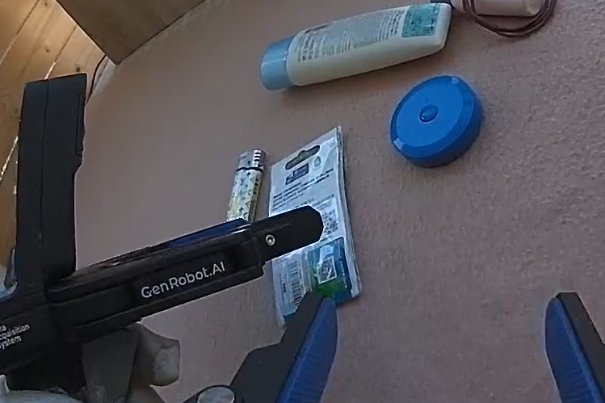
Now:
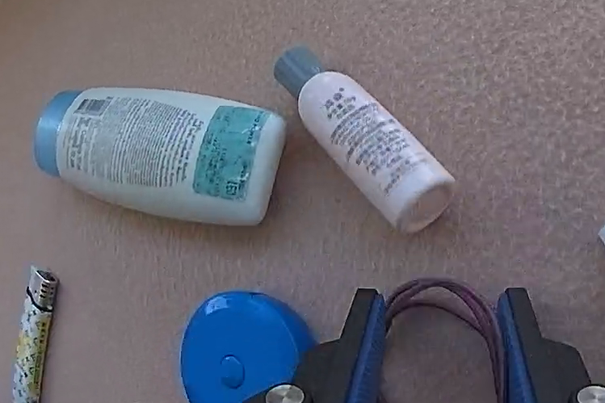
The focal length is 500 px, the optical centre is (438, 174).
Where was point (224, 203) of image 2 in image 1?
[421, 38]
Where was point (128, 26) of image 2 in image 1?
[320, 12]
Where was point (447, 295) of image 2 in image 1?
[547, 54]
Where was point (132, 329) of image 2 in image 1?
[341, 150]
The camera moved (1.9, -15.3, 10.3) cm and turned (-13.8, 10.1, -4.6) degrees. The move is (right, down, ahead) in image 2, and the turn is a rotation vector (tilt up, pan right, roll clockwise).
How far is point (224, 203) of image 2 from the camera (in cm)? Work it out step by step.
Match in image 1: (421, 38)
Lens distortion: too large to triangulate
Depth by eye ≈ 14.4 cm
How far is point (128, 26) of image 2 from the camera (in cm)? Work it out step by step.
Match in image 1: (320, 12)
Lens distortion: too large to triangulate
Depth by eye ≈ 22.1 cm
